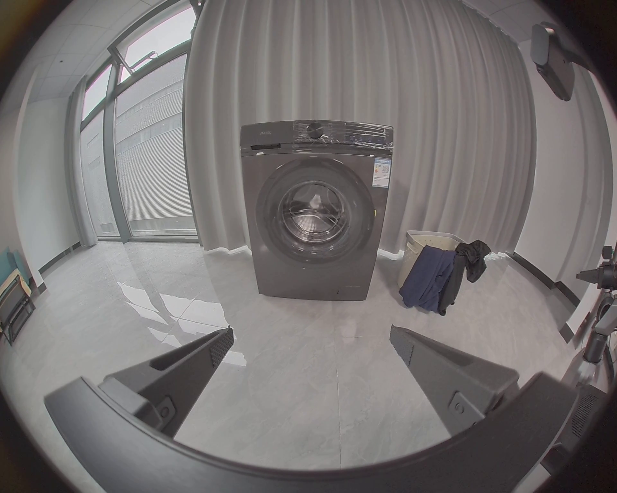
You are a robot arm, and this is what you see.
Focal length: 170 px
1. At what distance from the camera does point (300, 194) appear (cm)? No need to be exact. Don't use digits.
Sixty-six centimetres.
2. quick check: point (348, 254) or point (391, 230) closer to cam?
Point (348, 254).
3. In terms of distance from the camera, by what margin does point (216, 255) exceed point (371, 206) (cm)? No need to be exact. Don't use digits.
Seventy centimetres.
4. is point (372, 204) closer than 100 centimetres to the camera
True or false?
True.
